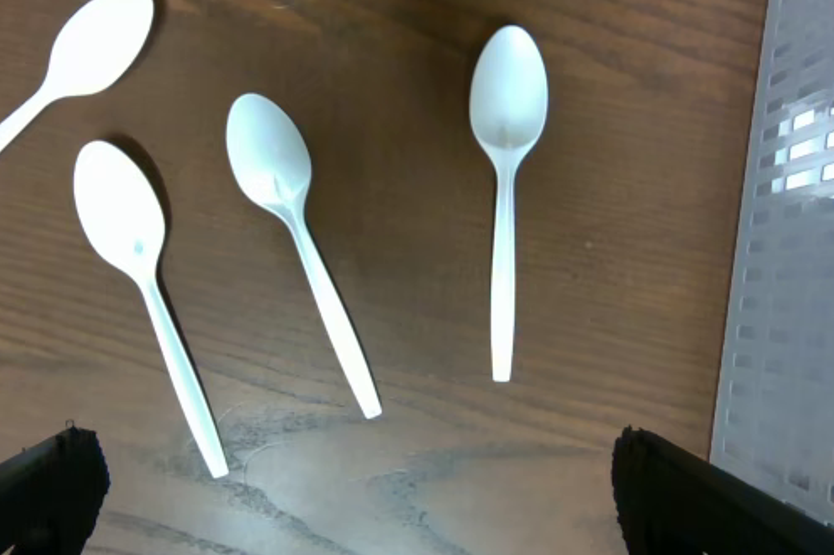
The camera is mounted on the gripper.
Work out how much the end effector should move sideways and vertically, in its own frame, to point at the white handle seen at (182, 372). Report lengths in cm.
8.2 cm left / 9.0 cm down
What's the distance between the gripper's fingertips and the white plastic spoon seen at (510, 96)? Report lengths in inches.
8.5 in
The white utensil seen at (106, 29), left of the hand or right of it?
left
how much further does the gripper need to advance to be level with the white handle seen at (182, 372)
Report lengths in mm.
143 mm
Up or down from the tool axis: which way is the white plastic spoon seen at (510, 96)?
up
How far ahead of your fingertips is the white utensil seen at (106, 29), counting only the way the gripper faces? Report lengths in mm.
212 mm
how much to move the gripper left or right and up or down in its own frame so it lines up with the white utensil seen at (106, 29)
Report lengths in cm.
11.7 cm left / 6.0 cm up
